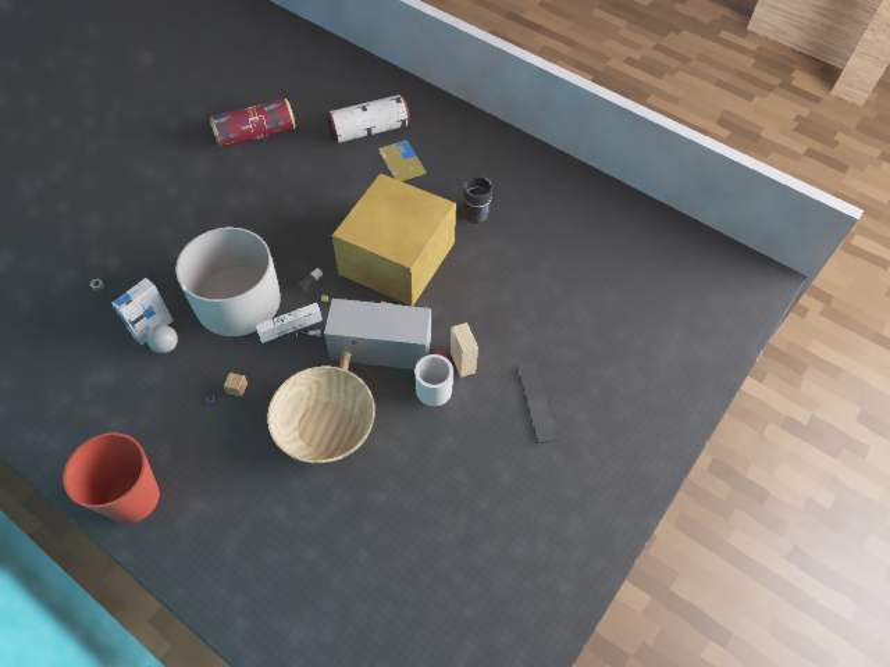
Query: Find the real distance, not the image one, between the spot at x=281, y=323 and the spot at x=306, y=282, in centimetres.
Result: 8.8
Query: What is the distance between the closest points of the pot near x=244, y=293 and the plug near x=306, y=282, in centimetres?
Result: 2.7
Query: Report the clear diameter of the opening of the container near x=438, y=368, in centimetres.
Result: 4.2
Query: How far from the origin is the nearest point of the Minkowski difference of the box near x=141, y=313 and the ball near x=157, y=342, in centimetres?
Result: 0.7
